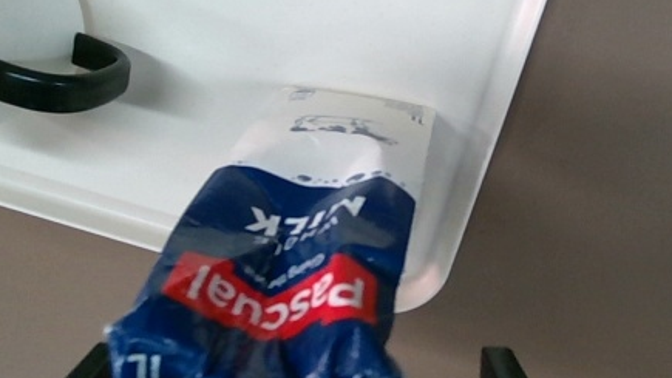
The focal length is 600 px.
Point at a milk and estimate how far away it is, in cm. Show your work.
Position in the image: (275, 312)
Endpoints: (143, 285), (390, 328)
Size in the image = sqrt((390 - 143)**2 + (328 - 285)**2) = 251 px
True size ~ 5.4 cm
Depth = focal length * true size / size in the image = 600 * 5.4 / 251 = 12.9 cm
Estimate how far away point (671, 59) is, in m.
0.26
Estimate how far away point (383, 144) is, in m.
0.20
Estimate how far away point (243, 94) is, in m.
0.29
